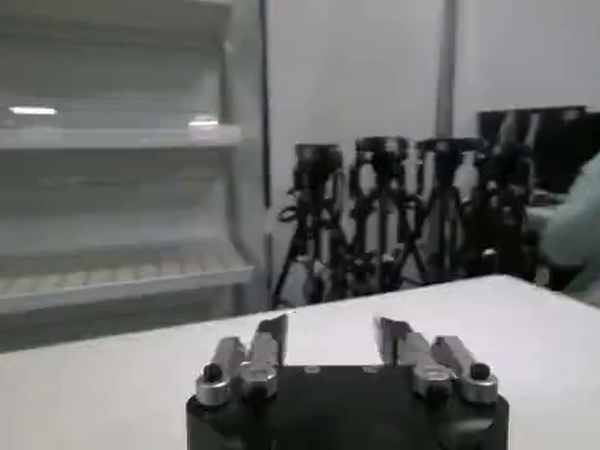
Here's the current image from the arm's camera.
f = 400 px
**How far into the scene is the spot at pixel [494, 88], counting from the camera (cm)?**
200 cm.

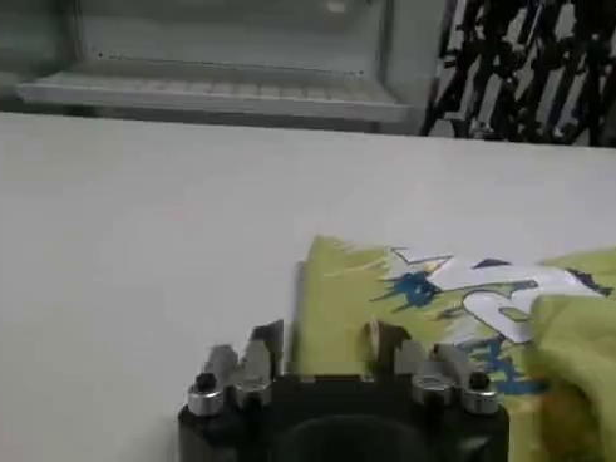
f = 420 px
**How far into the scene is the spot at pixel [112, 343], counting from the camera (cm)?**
21 cm.

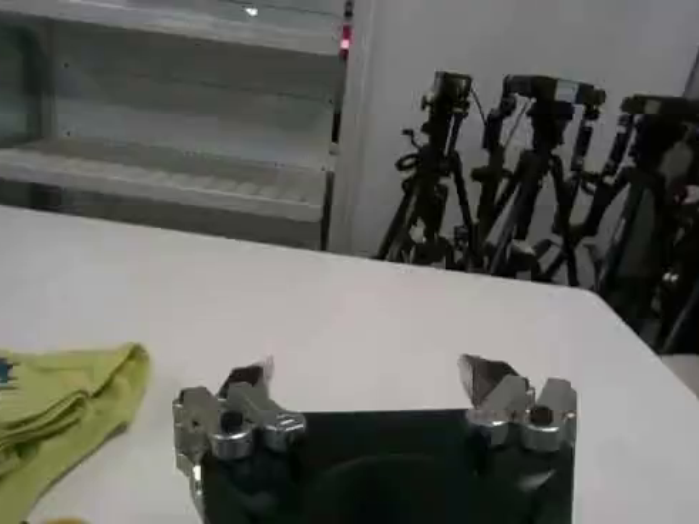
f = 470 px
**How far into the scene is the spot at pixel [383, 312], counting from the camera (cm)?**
52 cm.

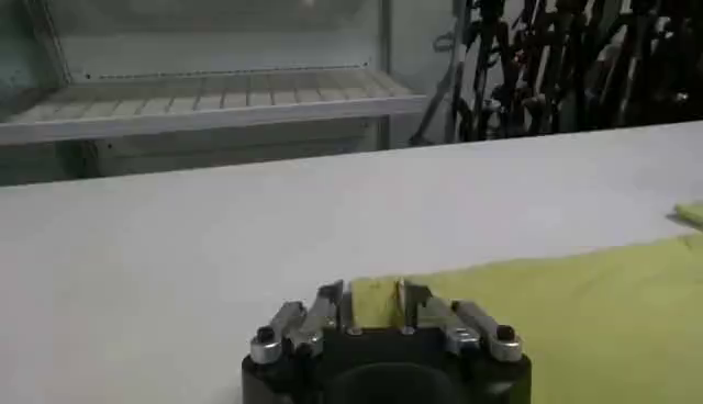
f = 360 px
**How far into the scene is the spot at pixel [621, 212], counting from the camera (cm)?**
31 cm.

